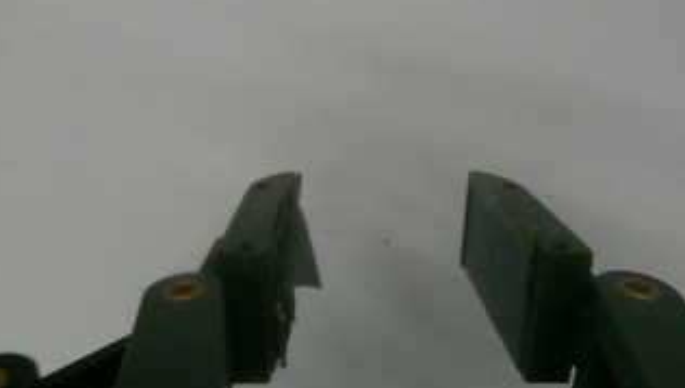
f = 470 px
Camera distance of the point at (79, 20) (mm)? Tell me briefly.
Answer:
The depth is 178 mm.
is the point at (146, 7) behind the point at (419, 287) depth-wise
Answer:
Yes
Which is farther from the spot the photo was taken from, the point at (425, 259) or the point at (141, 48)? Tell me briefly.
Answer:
The point at (141, 48) is the more distant one.
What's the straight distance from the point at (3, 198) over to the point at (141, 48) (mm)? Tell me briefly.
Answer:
Just about 71 mm.
